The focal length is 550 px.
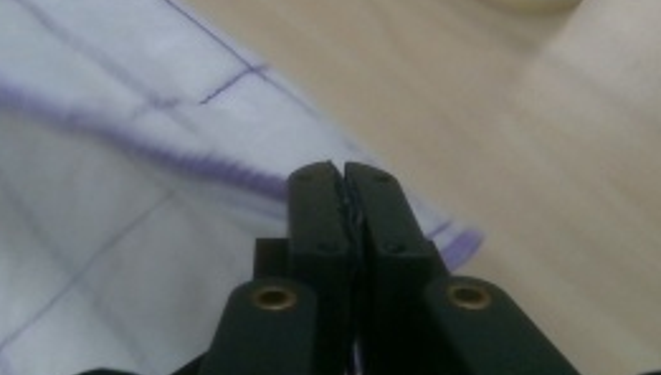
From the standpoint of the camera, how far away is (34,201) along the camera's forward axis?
19.2 cm

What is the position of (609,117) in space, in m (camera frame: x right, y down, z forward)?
(0.118, -0.030, 0.243)

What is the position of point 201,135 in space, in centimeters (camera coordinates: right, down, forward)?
(-4.9, -1.9, 20.3)

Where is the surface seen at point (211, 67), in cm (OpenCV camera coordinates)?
(-5.1, -5.1, 23.0)

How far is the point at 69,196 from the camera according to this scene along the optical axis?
19.3cm

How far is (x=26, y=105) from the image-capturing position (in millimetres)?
199

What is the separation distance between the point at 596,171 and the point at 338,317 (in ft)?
0.605

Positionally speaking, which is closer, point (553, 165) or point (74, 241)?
point (74, 241)

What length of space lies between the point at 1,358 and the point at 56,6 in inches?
6.03

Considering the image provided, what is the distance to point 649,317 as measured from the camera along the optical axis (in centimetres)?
19.9

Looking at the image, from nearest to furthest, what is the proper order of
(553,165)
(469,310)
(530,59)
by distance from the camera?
(469,310), (553,165), (530,59)

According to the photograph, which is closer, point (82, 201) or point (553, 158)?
point (82, 201)

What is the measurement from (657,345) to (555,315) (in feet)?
0.109

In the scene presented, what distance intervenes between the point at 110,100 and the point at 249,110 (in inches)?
2.14

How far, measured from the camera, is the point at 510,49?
10.19 inches

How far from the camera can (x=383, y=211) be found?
8.8cm

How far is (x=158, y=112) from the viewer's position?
0.682 feet

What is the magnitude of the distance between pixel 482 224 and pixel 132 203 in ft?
0.421

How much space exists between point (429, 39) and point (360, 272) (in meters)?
0.196

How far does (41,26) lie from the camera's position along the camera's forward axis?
22.5 centimetres

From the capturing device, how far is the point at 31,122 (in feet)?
0.663

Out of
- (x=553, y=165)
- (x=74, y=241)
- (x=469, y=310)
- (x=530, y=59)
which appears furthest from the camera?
(x=530, y=59)

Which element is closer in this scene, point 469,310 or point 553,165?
point 469,310
